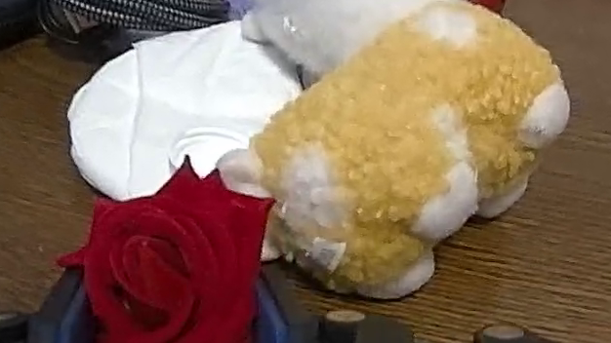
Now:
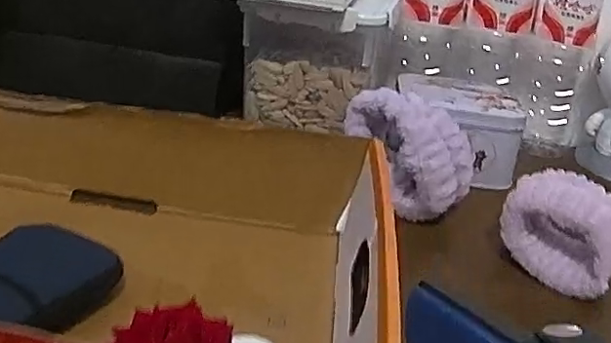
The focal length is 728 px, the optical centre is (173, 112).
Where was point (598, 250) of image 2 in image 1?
out of view
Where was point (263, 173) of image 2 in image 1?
out of view
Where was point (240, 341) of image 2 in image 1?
out of view
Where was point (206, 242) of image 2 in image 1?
out of view
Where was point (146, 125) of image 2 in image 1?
out of view
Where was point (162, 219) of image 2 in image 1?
out of view
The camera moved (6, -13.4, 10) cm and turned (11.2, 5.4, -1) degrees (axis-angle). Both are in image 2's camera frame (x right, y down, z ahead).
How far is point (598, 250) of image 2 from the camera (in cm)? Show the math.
Same point in image 1: out of view, so can't triangulate
Depth ≈ 37.6 cm
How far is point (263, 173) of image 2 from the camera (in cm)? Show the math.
Same point in image 1: out of view, so can't triangulate
Depth ≈ 45.2 cm
